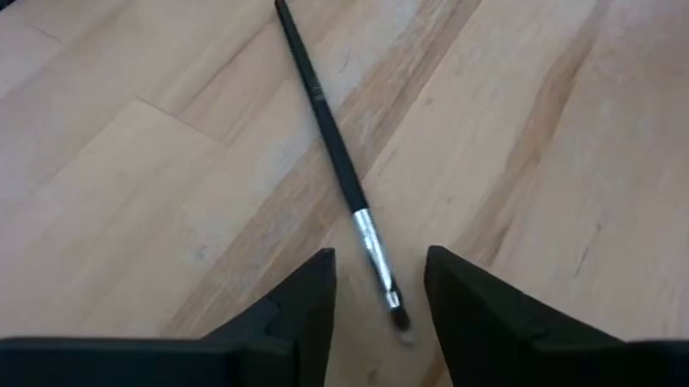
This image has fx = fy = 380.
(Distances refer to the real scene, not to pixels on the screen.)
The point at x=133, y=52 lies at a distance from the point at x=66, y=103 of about 2.6 cm.
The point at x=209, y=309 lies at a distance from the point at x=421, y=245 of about 5.6 cm.
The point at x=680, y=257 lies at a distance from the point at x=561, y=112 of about 4.8 cm.
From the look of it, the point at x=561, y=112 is 11.1 cm from the camera.
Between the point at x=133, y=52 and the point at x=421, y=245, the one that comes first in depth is the point at x=421, y=245.
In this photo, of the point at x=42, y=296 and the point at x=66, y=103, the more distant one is the point at x=66, y=103.
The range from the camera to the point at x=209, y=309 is 9.3 cm.
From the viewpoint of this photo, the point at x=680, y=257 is 9.5 cm away.
